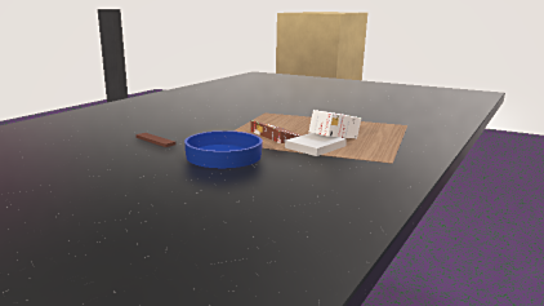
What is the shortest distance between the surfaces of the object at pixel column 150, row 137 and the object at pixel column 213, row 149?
0.050 metres
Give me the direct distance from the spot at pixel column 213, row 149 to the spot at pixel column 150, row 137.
0.140 metres
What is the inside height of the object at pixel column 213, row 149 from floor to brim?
0.024 metres
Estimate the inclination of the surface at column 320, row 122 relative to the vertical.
14°
